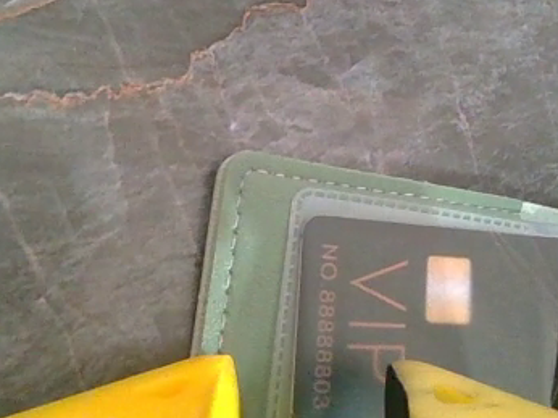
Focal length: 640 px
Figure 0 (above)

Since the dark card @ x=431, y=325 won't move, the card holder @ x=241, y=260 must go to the right in the image to meet it.
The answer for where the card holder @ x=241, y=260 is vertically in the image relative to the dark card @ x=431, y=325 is up.
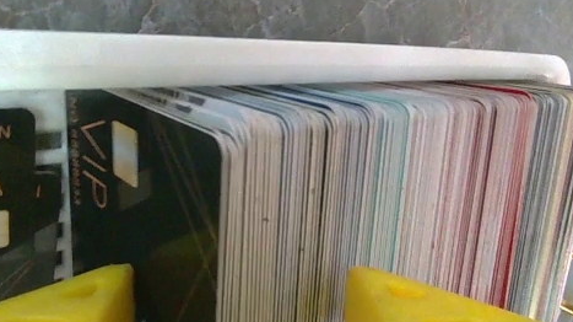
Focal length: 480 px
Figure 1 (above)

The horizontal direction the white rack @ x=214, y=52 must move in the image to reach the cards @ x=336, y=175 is right.
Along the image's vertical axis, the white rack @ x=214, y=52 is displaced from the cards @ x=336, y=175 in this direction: up.
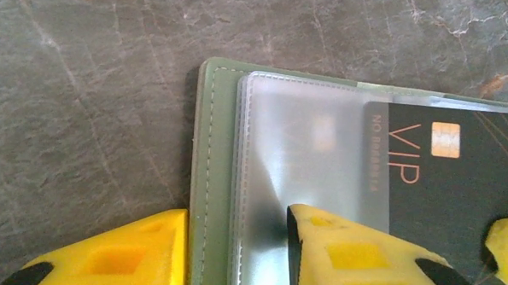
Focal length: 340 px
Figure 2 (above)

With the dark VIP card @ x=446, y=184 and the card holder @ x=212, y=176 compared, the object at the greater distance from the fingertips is the dark VIP card.
